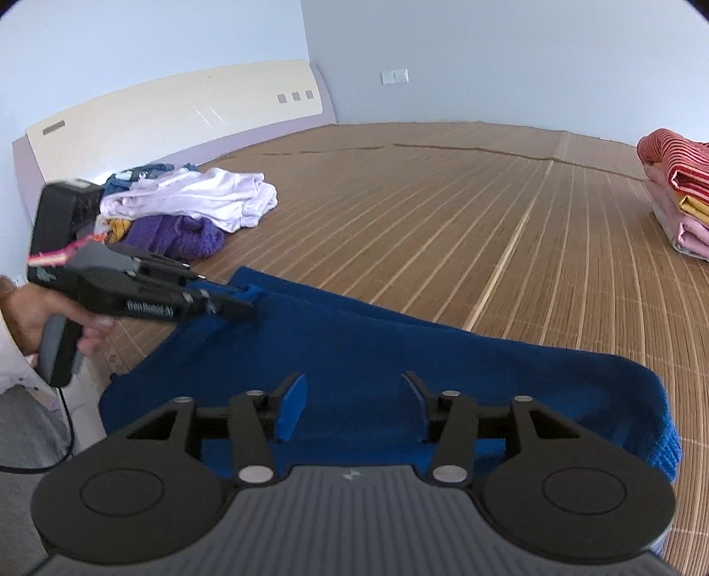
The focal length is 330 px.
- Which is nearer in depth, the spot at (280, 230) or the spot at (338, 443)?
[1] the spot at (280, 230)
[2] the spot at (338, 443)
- [2] the spot at (338, 443)
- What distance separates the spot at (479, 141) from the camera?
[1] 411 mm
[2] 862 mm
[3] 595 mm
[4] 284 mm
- [2] 862 mm
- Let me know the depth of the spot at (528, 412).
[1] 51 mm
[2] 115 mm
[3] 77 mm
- [3] 77 mm
